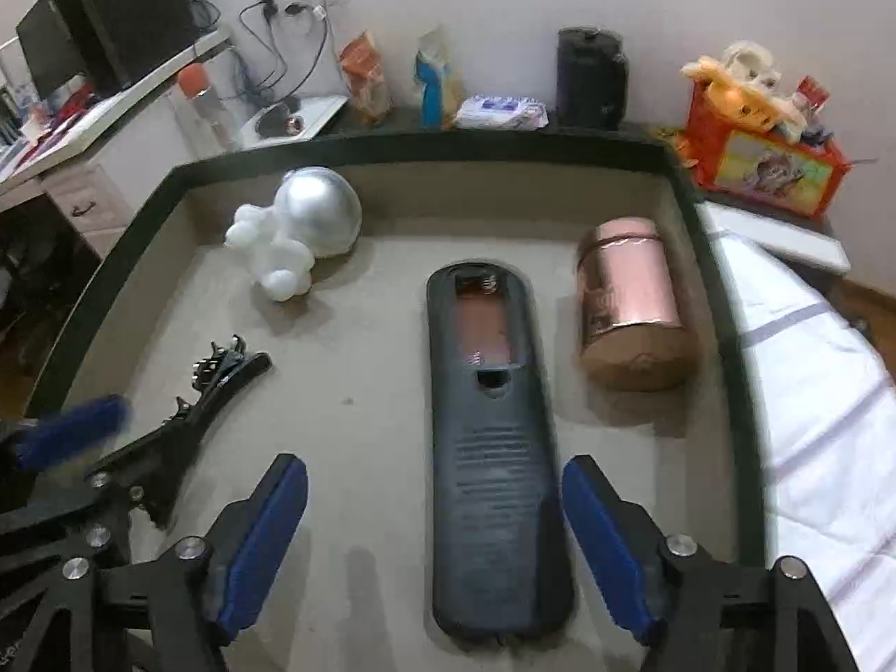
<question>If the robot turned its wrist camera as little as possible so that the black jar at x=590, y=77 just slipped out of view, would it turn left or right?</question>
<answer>Left</answer>
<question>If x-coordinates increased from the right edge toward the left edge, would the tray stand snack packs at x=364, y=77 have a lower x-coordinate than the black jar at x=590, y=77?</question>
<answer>No</answer>
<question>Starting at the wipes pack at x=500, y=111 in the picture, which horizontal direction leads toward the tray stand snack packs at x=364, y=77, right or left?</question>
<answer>Left</answer>
